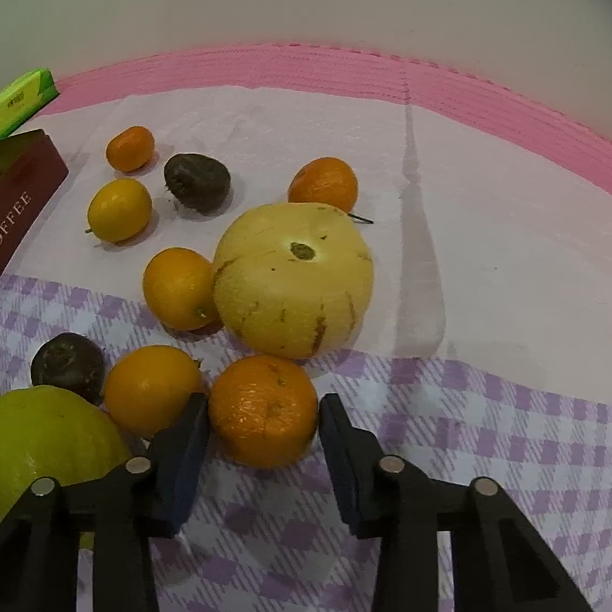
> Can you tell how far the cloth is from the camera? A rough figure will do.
155 mm
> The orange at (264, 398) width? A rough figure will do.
36 mm
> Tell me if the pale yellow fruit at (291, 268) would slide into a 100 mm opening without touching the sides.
Yep
